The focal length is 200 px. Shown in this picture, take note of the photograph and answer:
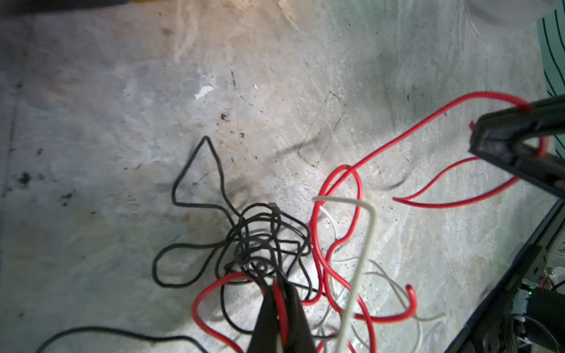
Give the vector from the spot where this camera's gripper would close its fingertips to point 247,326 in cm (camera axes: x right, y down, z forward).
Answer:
(-1.8, 3.2, 2.8)

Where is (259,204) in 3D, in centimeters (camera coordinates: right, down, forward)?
(-1.2, 1.4, 12.5)

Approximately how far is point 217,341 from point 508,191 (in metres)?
0.39

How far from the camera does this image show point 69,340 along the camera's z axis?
3.52 inches

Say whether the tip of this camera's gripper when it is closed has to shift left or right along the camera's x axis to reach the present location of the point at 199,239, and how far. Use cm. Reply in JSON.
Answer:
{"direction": "left", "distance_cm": 4.4}

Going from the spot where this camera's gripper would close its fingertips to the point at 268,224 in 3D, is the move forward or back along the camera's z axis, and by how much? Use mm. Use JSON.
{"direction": "forward", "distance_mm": 34}

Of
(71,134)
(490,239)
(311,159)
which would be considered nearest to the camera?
(71,134)

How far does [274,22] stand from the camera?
13.1 cm

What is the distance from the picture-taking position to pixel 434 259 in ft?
0.66

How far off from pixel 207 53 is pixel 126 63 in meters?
0.04

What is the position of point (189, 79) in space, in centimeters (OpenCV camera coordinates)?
(-4.9, -5.3, 11.0)

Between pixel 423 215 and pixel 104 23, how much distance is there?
26.7 cm

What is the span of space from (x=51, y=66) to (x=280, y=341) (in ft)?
0.47

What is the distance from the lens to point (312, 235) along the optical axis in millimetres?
126

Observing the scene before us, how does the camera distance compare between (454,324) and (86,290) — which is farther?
(454,324)

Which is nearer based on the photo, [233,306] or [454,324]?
[233,306]

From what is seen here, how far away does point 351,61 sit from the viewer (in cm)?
15.8

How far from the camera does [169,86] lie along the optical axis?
0.349 ft

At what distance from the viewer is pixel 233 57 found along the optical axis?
0.12 metres

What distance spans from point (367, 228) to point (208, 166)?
131 mm

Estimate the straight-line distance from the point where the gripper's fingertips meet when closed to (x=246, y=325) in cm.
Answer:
4.6

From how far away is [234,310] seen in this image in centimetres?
11.9

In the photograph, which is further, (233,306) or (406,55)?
(406,55)

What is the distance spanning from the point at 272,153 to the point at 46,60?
0.368 feet

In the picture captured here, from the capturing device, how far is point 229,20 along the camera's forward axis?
11.9 centimetres

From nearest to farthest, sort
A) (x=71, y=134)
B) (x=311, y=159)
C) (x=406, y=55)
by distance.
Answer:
(x=71, y=134) → (x=311, y=159) → (x=406, y=55)

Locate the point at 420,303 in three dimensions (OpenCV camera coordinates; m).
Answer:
(0.137, 0.110, 0.191)
